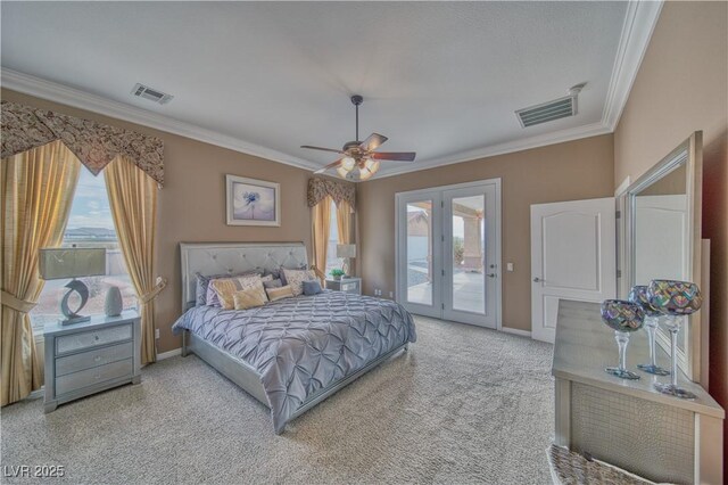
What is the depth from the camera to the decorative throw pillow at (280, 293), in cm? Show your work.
Opposite edges: (267, 295), (293, 290)
Actual size across the view ≈ 35.8 cm
Size in pixels = √((293 - 267)² + (295 - 290)²) = 26 px
Focal length ≈ 280 px
Distance from the camera = focal length · actual size / size in pixels = 280 · 35.8 / 26 = 385.5 cm
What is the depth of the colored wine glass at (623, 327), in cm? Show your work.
Opposite edges: (624, 299), (618, 377)
Actual size across the view ≈ 32.3 cm
Size in pixels = √((624 - 618)² + (377 - 299)²) = 78 px
Distance from the camera = focal length · actual size / size in pixels = 280 · 32.3 / 78 = 115.9 cm
